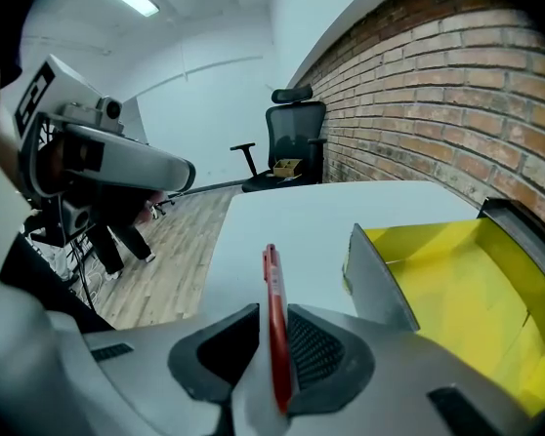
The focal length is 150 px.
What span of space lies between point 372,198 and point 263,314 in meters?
0.28

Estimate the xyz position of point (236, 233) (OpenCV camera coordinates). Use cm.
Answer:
(-5.1, 2.2, 20.8)

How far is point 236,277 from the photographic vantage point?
14.4 centimetres

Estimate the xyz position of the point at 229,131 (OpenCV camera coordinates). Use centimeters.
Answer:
(-70.2, -141.6, 219.7)

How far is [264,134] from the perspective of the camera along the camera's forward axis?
227.5 centimetres

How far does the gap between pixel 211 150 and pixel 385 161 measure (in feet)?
8.26

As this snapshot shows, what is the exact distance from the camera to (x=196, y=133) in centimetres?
214.3

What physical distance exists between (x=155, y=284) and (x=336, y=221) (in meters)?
1.44

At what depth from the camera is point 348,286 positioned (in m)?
0.12

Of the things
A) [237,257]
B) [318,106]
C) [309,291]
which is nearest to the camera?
[309,291]

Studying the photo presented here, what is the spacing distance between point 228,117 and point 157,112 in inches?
48.31

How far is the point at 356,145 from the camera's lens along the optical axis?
0.73m

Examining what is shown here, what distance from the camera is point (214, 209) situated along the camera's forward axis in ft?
6.57

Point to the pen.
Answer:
(275, 306)

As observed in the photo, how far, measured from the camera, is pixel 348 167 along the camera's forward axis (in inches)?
34.24

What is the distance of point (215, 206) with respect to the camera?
6.824 ft

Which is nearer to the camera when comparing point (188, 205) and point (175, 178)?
point (175, 178)

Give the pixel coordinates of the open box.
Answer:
(452, 279)
